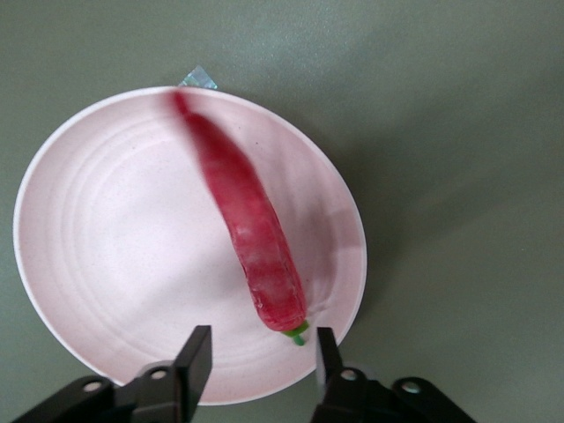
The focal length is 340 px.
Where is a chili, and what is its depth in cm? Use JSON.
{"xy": [247, 234], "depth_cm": 17.9}
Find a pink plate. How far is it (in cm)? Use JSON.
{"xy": [105, 256], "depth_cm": 21.1}
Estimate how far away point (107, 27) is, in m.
0.18
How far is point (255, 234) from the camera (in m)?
0.18
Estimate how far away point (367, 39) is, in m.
0.18
